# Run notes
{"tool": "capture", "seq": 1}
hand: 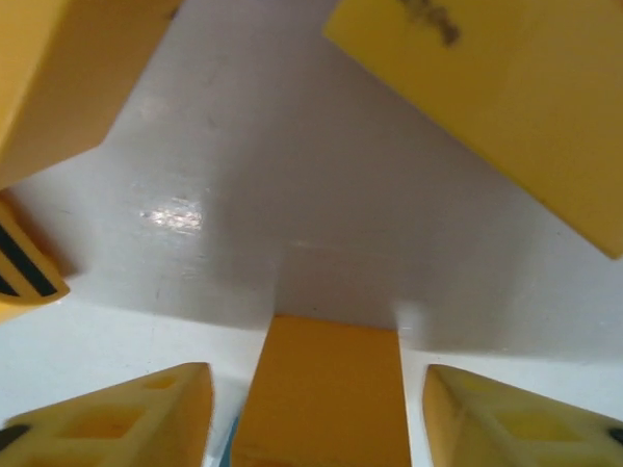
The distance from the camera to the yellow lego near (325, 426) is 2.9 inches.
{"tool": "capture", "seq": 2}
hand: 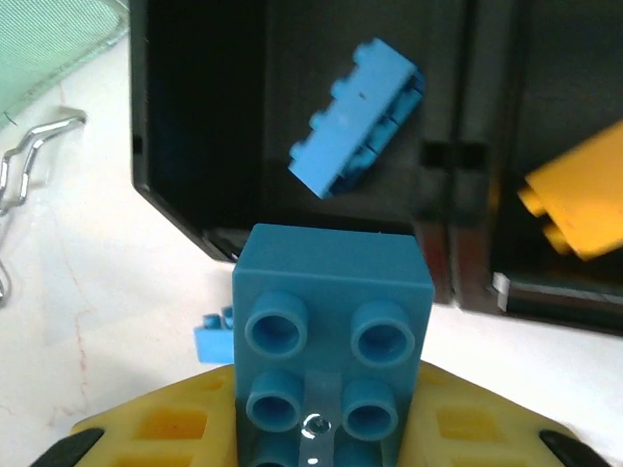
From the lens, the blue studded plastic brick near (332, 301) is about 2.5 inches away.
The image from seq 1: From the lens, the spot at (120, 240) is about 3.9 inches away.
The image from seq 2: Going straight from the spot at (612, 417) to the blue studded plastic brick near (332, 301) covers 6.6 inches.
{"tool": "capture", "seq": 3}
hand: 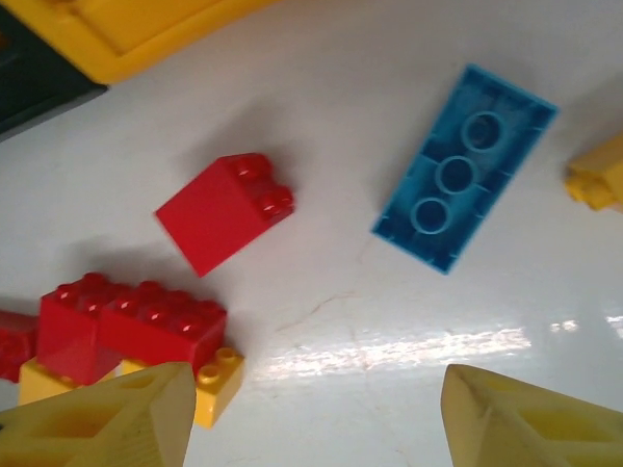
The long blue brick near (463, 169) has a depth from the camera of 5.4 inches.
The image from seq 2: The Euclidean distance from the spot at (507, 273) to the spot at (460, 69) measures 2.7 inches.
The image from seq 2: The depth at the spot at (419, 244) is 5.0 inches.
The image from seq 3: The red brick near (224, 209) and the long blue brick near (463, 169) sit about 3.4 inches from each other.
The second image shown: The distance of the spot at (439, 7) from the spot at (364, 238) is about 2.6 inches.
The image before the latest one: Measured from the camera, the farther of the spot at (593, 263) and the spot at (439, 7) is the spot at (593, 263).
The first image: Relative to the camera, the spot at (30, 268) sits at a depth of 3.7 inches.
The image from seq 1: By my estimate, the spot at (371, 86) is 3.0 inches from the camera.
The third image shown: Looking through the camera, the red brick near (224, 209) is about 6.0 inches away.
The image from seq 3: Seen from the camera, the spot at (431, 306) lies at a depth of 6.8 inches.
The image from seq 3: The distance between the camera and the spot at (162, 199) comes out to 7.6 inches.
